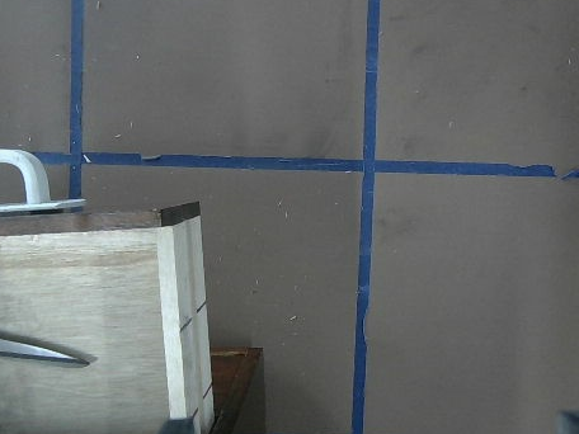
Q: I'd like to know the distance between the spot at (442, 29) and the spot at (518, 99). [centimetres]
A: 8.4 cm
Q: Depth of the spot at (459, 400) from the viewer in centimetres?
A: 49.7 cm
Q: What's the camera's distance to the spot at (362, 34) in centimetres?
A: 47.7 cm
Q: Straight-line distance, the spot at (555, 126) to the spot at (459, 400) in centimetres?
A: 24.4 cm
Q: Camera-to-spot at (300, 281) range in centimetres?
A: 49.9 cm
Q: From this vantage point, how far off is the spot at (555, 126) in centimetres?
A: 47.1 cm
